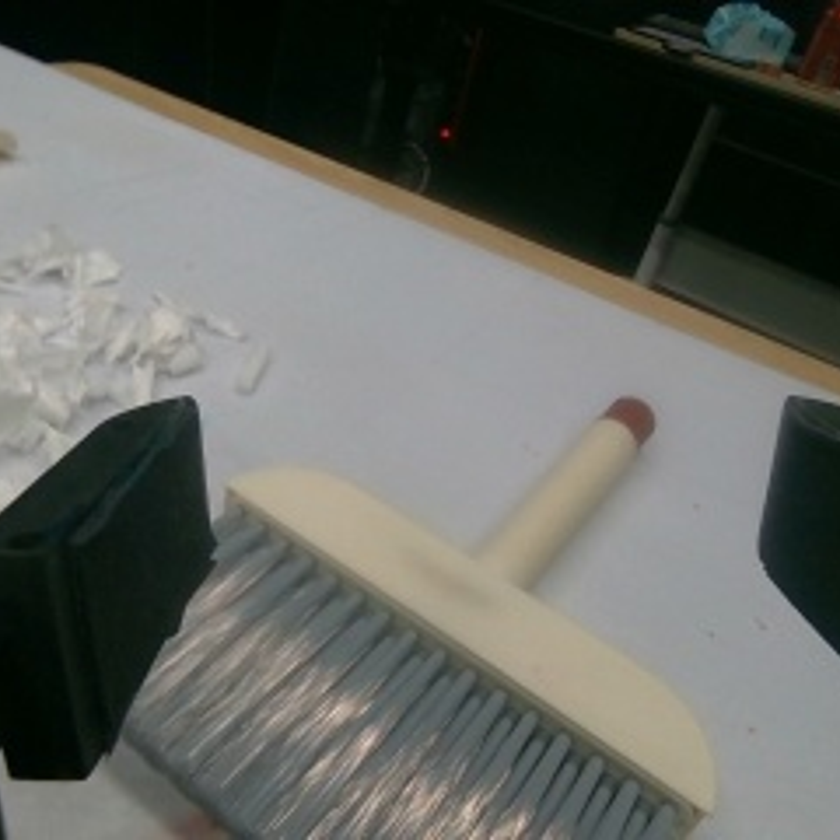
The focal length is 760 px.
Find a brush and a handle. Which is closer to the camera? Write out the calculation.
Brush: at (379, 701), depth ≈ 19.2 cm
Handle: at (516, 551), depth ≈ 25.7 cm
Depths: 19.2 < 25.7
Closer: brush
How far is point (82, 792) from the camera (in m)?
0.176
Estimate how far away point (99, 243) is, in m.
0.391
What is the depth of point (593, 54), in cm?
109.0
